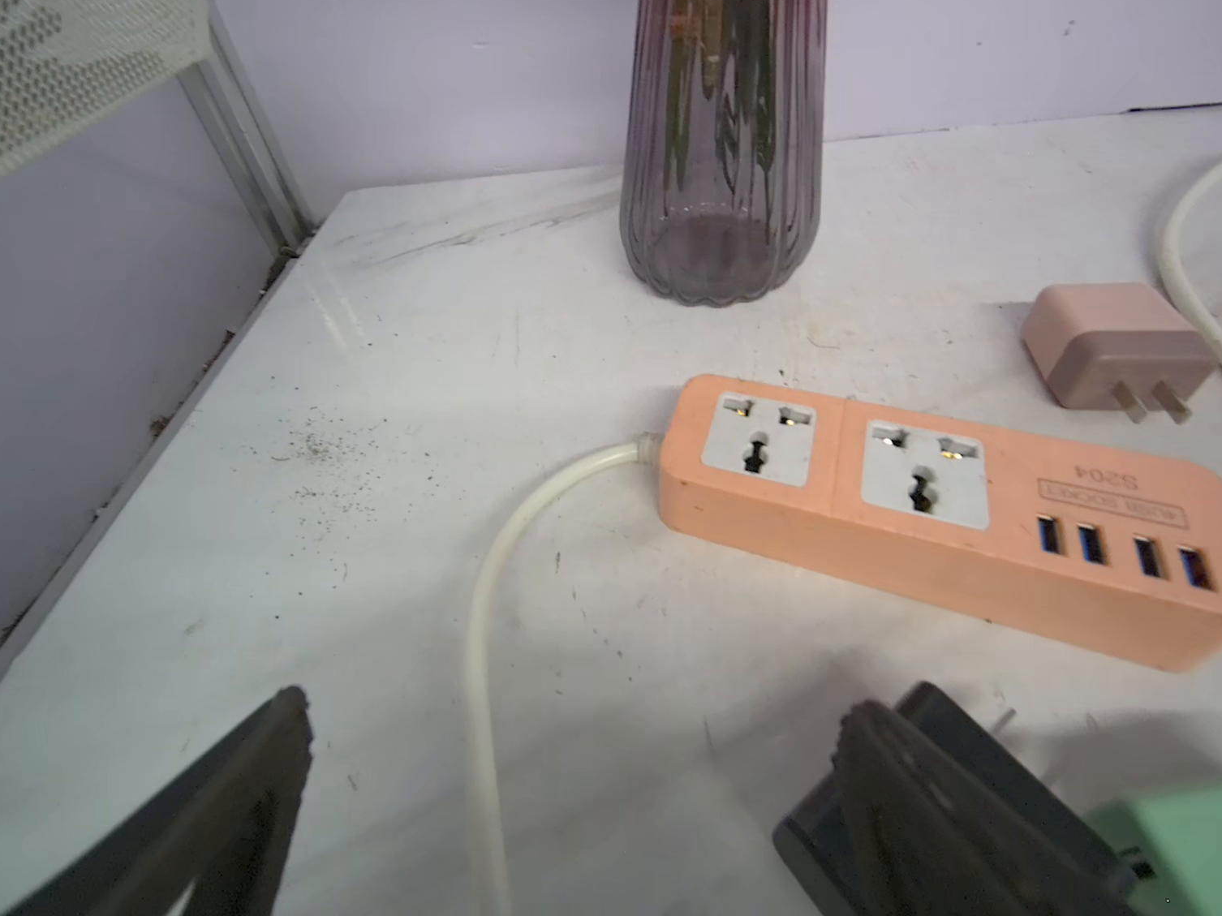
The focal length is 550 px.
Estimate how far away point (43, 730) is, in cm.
18.7
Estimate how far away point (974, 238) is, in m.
0.292
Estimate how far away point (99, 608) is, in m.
0.216
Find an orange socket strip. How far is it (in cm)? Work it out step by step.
Position in the image: (1088, 545)
Endpoints: (947, 608), (997, 427)
Size in the image = √((997 − 947)² + (608 − 427)²) = 188 px
Actual size ≈ 5.6 cm
Depth = focal length × actual size ÷ size in the image = 550 × 5.6 ÷ 188 = 16.4 cm
